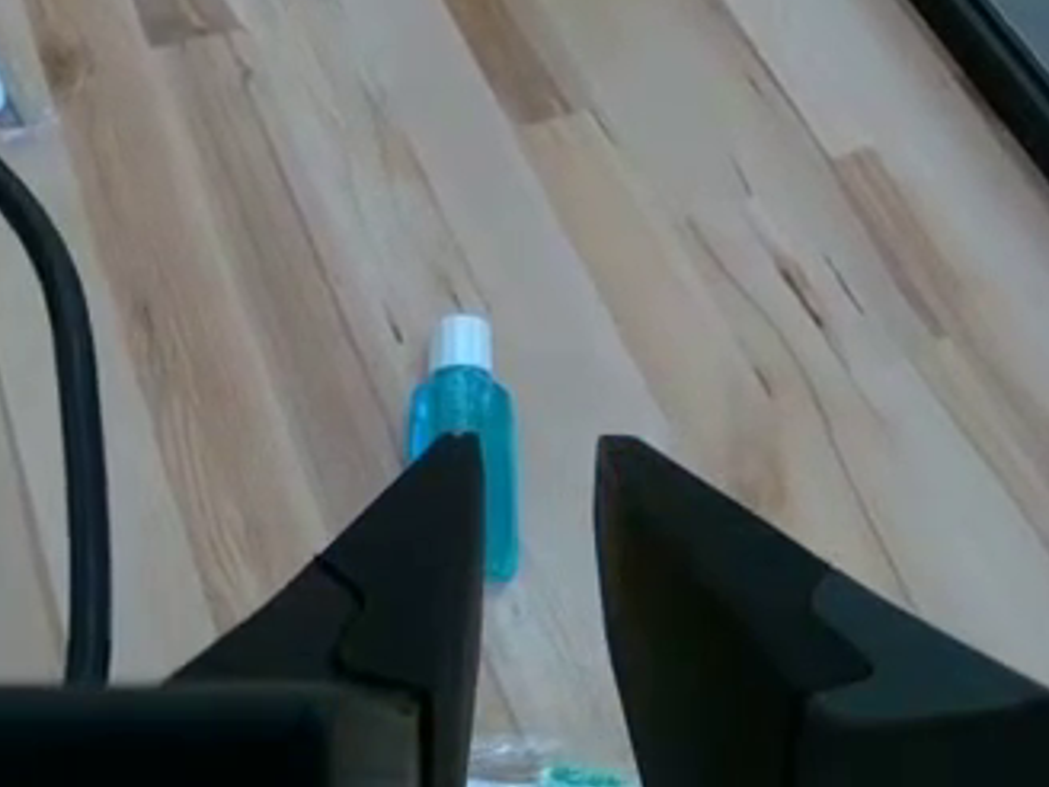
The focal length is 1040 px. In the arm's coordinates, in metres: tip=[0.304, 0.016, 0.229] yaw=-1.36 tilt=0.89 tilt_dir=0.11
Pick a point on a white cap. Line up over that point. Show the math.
White cap: at (458, 347)
Spot straight below the gripper: (380, 759)
Error right in the image: about 0.022 m
Error up in the image: about 0.130 m
Image right, in the arm's axes = (cos(yaw), sin(yaw)) = (cos(-1.36), sin(-1.36)) = (0.209, -0.978)
Image up, in the arm's axes = (-sin(yaw), cos(yaw)) = (0.978, 0.209)
Move = error right * image right + error up * image up = 0.022 * (0.209, -0.978) + 0.130 * (0.978, 0.209) = (0.132, 0.006) m
New position = tip + move = (0.304, 0.016) + (0.132, 0.006) = (0.436, 0.022) m
Distance to move = sqrt(0.132^2 + 0.006^2) = 0.132 m
Already lined up (within 0.02 m)? 0.132 >= 0.02, so no
